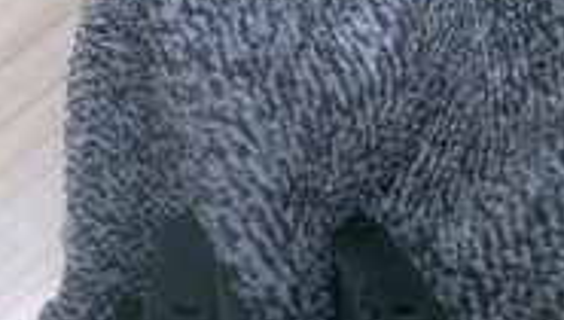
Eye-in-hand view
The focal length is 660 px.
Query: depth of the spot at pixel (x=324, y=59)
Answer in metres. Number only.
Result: 0.090
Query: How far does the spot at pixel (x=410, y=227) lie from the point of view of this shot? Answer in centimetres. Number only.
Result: 9.5
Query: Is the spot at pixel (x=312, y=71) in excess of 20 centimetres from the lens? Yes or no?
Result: No
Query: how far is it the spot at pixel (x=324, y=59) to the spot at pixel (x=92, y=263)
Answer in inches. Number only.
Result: 1.7
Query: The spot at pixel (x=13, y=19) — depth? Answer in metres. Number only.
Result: 0.172
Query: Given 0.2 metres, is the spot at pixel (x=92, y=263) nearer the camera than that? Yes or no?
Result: Yes
